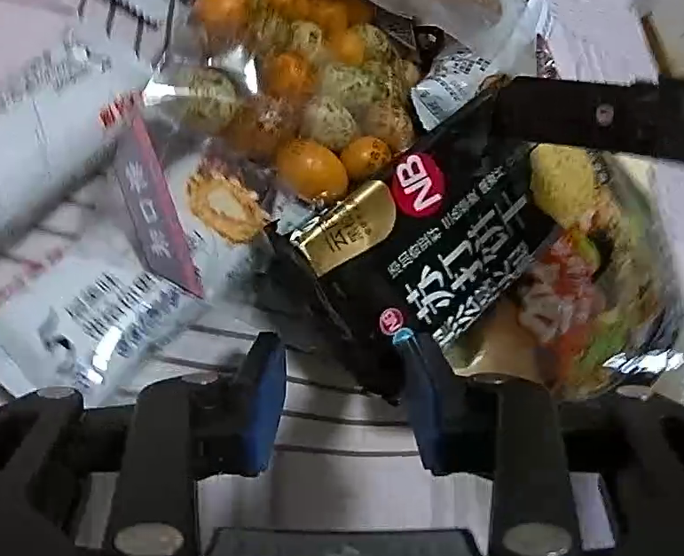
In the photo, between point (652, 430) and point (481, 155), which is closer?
point (652, 430)

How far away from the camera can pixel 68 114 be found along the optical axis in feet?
0.50

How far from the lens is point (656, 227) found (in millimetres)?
257

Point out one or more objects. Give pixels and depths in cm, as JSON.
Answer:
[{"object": "big black cracker packet", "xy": [447, 251], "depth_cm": 17.7}]

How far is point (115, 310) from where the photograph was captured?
0.14 m

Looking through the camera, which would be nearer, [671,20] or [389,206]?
[389,206]

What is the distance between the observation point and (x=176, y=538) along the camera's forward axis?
66 mm

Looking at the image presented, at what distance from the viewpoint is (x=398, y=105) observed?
0.650 ft

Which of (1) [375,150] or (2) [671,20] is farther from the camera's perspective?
(2) [671,20]

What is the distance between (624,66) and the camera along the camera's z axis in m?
0.42

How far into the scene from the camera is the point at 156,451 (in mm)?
83

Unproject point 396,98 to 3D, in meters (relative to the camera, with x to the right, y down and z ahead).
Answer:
(0.017, -0.055, 0.199)

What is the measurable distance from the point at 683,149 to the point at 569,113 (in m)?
0.03

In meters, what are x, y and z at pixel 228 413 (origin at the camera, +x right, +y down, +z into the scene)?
(-0.018, 0.022, 0.104)

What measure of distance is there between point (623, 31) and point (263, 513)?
450 mm

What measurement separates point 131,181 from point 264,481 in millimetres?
88

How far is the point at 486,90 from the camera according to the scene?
187 mm

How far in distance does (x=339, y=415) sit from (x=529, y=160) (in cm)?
9.5
